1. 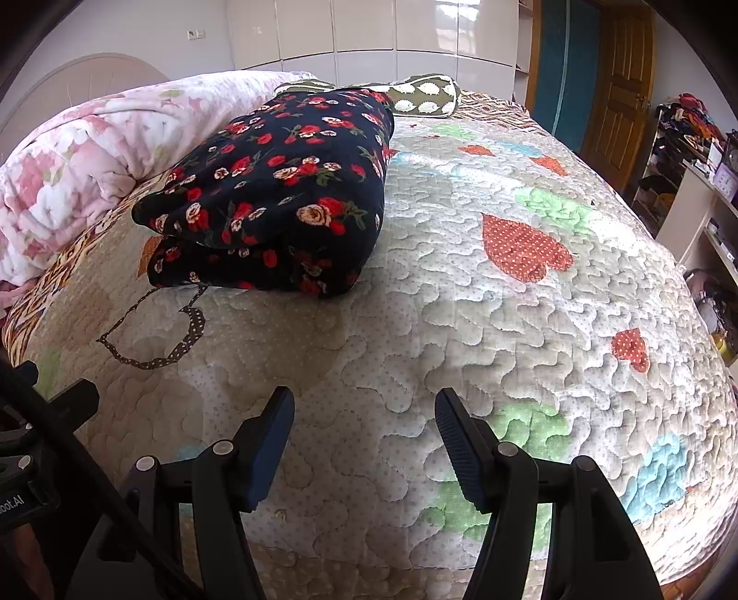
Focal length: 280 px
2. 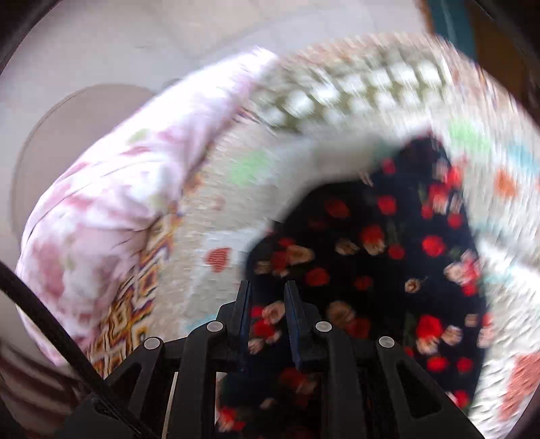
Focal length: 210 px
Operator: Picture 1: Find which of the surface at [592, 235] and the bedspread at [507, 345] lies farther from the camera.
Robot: the surface at [592, 235]
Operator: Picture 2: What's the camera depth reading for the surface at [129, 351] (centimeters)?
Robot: 31.1 cm
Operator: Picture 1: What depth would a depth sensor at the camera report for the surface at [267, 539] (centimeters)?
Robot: 10.1 cm
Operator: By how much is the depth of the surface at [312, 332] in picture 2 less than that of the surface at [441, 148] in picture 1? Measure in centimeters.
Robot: 30.7 cm
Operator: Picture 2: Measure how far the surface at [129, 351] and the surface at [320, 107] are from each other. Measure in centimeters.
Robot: 60.7 cm
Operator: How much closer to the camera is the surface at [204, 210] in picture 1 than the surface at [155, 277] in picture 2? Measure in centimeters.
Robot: 22.0 cm
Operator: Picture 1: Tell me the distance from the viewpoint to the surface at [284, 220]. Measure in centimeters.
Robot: 13.8 cm
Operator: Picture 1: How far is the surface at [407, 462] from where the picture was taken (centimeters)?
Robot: 12.5 cm
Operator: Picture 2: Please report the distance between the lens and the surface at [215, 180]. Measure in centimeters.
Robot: 44.5 cm
